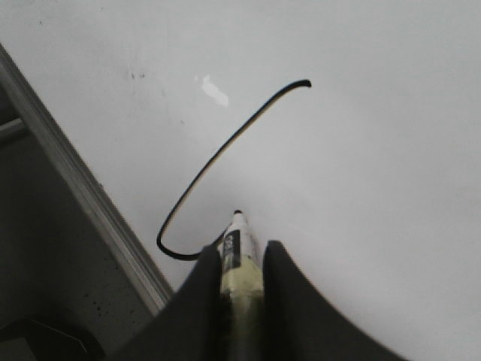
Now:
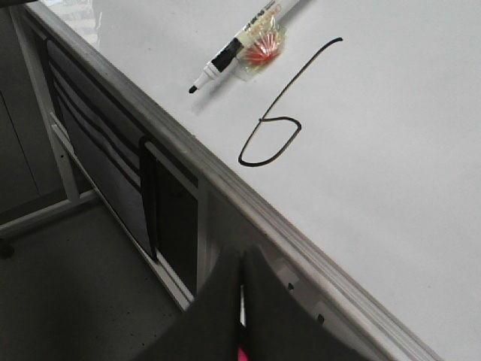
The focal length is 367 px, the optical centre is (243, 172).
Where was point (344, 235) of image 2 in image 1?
out of view
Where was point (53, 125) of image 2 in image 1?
out of view
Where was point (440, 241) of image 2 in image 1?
out of view
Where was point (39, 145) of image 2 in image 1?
out of view
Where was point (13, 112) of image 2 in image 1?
out of view
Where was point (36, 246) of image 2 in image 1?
out of view
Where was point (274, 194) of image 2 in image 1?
hidden
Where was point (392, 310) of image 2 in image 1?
out of view
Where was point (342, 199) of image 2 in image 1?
hidden
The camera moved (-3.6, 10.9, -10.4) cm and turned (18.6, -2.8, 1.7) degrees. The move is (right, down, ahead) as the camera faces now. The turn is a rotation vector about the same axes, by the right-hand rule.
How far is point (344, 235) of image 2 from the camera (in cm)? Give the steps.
In image 1: out of view, so can't triangulate
Estimated depth ≈ 24.7 cm
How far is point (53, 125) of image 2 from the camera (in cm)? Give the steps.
In image 1: out of view, so can't triangulate
Estimated depth ≈ 104.4 cm
